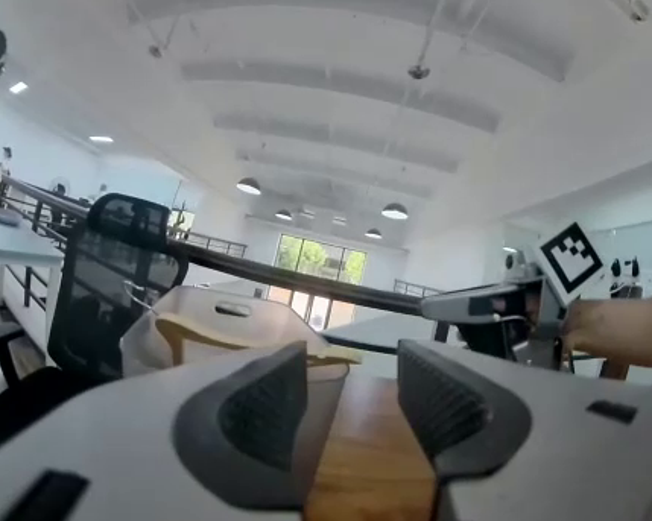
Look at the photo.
### Camera-to-spot at (274, 67) range (m)? Digits only.
2.79

### Which is farther away in this picture, the spot at (488, 245) or the spot at (391, 293)?
spot at (488, 245)

### Is the distance from the camera to the spot at (155, 309) smaller than the distance from the camera to the spot at (362, 120)? Yes or no?
Yes

### How far is the spot at (461, 32) from me, looking through this camera (m)? Digits only.
1.39

